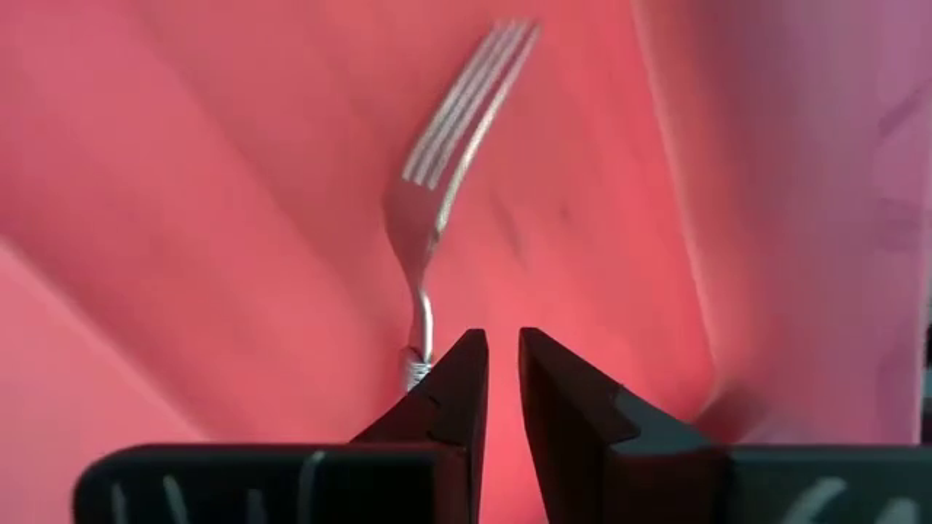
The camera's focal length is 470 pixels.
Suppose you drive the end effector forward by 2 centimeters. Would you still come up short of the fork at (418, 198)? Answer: yes
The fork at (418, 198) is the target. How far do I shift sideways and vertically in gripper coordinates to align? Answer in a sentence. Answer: To center the fork at (418, 198) on the tool axis, the gripper moves 2.3 centimeters left and 2.7 centimeters up.
